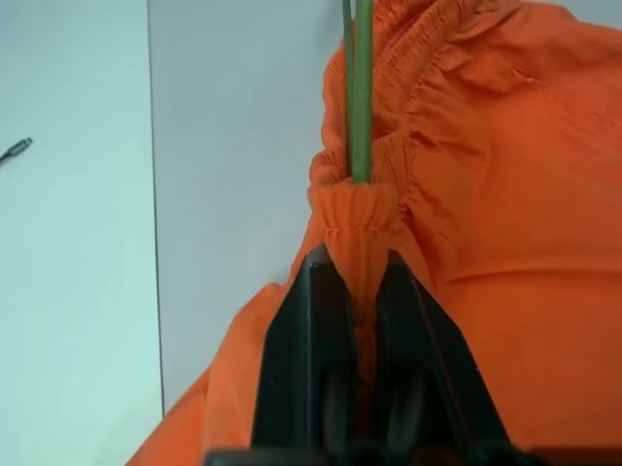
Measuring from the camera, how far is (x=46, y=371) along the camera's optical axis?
0.972ft

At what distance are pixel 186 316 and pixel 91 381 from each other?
8.9 centimetres

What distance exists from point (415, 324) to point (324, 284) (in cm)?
1.7

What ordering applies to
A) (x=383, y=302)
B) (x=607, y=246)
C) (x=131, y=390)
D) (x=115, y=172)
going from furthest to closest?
(x=115, y=172) > (x=131, y=390) > (x=607, y=246) > (x=383, y=302)

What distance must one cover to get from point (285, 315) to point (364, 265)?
1.7 centimetres

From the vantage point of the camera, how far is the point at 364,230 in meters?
0.071

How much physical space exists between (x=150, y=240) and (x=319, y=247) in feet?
0.845

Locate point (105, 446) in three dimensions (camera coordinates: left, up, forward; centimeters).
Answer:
(13.7, -14.5, 25.5)

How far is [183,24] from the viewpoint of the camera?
38.9 centimetres

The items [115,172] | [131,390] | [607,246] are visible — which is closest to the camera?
[607,246]

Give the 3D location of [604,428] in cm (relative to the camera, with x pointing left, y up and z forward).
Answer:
(-13.4, -8.9, 17.0)

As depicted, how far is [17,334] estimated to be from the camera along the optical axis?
0.321m

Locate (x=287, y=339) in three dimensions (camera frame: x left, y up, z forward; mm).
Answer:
(4, -18, 64)

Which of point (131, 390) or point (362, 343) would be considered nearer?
point (362, 343)

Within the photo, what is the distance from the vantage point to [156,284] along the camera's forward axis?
286 mm

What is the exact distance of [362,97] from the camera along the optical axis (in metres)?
0.078

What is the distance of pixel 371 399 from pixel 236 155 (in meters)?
0.259

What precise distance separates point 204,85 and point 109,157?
4.43 inches

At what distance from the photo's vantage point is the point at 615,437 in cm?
16.8

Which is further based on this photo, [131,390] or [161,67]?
[161,67]

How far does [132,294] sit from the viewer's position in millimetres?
291

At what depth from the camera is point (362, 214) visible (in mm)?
71

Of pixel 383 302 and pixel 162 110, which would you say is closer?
pixel 383 302
